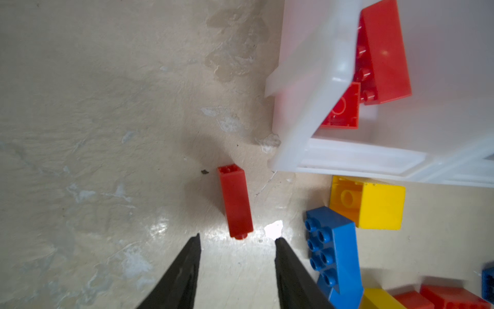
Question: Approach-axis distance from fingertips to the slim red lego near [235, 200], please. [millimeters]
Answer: 22 mm.

